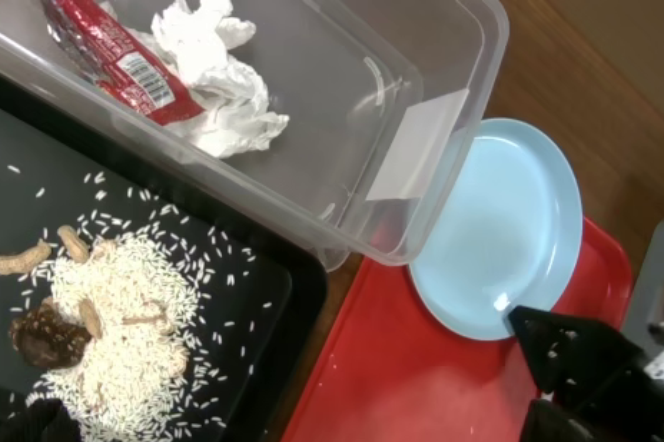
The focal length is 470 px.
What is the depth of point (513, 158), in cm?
42.2
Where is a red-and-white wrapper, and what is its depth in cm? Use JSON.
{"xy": [116, 62], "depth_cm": 24.6}
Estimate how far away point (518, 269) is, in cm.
43.0
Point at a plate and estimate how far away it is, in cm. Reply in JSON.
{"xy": [494, 263], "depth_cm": 41.9}
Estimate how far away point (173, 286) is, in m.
0.310
